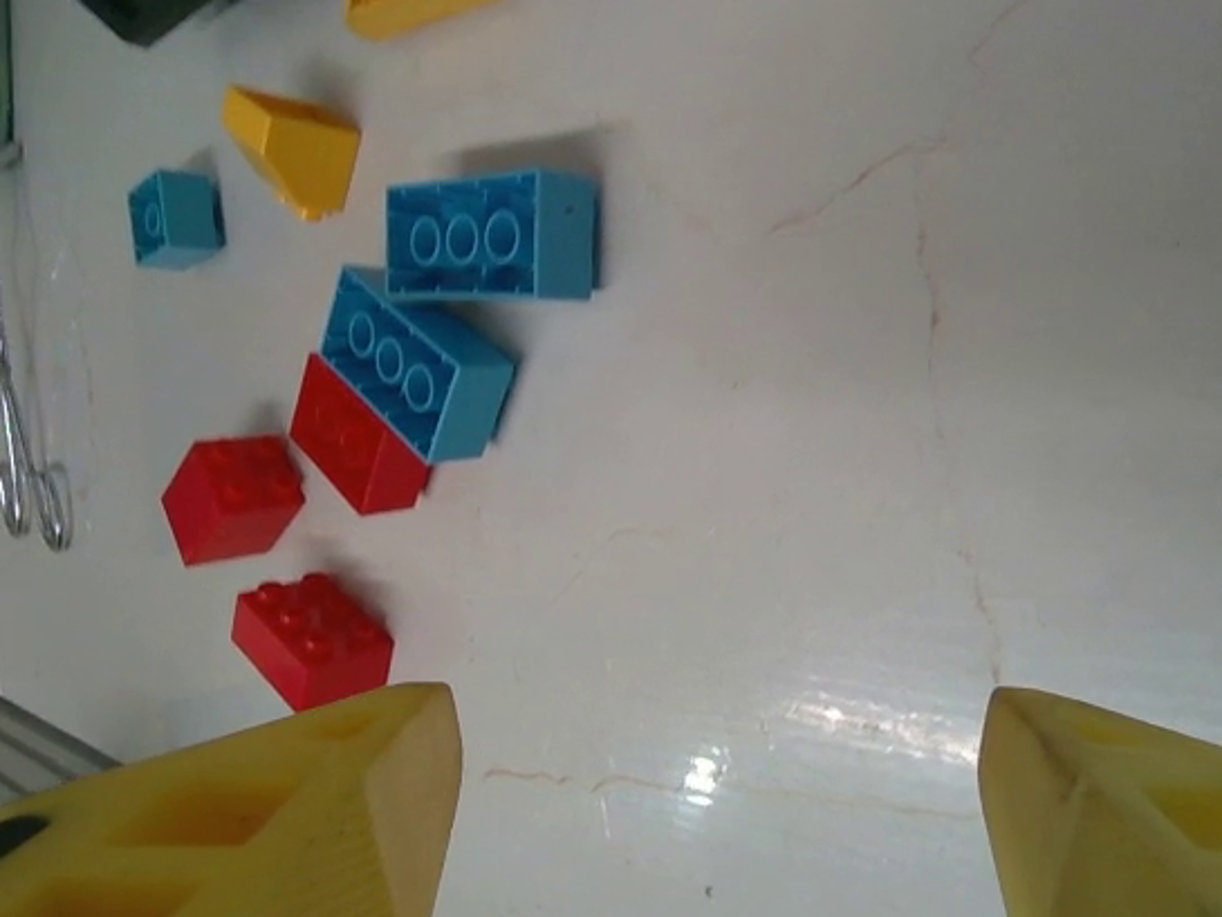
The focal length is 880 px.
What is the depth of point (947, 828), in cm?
18.2
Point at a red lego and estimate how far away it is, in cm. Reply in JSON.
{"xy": [312, 640], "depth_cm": 28.1}
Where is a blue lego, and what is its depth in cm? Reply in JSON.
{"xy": [516, 234], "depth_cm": 21.8}
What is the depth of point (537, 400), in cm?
24.9
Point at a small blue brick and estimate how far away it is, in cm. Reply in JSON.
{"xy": [178, 225], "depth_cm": 34.1}
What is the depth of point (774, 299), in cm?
20.0
